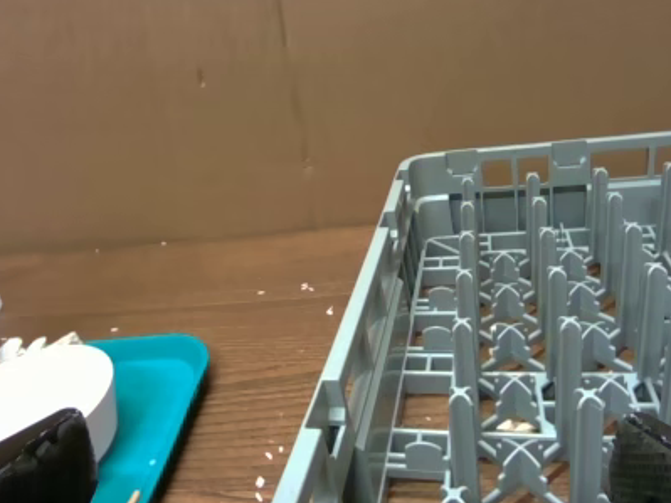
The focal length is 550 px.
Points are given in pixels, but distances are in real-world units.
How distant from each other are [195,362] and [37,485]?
0.366 meters

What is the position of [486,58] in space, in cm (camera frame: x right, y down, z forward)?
(15.2, -19.3, 53.6)

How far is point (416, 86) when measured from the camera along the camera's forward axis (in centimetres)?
56.1

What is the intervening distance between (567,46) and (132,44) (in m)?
0.454

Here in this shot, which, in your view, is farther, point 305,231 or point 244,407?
point 305,231

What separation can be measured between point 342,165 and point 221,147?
5.60 inches

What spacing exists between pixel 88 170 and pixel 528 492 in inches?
24.03

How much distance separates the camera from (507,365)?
0.381 m

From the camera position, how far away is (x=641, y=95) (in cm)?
52.6

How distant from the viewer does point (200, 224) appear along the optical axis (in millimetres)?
686

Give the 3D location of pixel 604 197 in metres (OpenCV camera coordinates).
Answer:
(0.222, -0.044, 0.441)

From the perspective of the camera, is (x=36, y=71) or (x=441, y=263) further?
(x=36, y=71)

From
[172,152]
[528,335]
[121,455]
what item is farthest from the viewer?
[172,152]

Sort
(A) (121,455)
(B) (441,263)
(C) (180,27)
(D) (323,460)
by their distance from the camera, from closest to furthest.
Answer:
(D) (323,460) < (A) (121,455) < (B) (441,263) < (C) (180,27)

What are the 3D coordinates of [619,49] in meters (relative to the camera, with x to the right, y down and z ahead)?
(0.274, -0.194, 0.511)

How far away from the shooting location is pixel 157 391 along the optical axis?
424 millimetres

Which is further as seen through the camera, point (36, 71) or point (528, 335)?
point (36, 71)

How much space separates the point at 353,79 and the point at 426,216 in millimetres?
169

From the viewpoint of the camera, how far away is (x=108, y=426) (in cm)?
35.7

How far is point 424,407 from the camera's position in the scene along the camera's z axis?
36.3 cm

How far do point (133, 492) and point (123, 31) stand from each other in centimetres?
47.1

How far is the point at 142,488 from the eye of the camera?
0.326 m

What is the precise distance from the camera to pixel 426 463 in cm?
30.1
